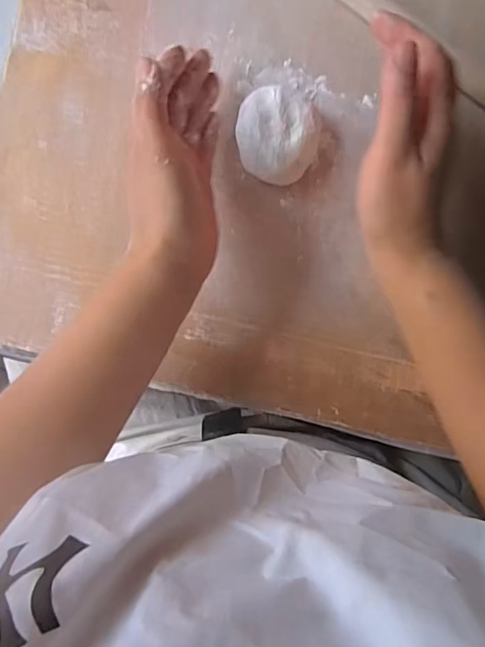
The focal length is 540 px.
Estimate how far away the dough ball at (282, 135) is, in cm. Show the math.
Edges: (278, 82), (278, 187)
Actual span ≈ 7.4 cm
Apparent span = 187 - 82 = 105 px
Distance = focal length * actual span / apparent span = 540 * 7.4 / 105 = 38.1 cm
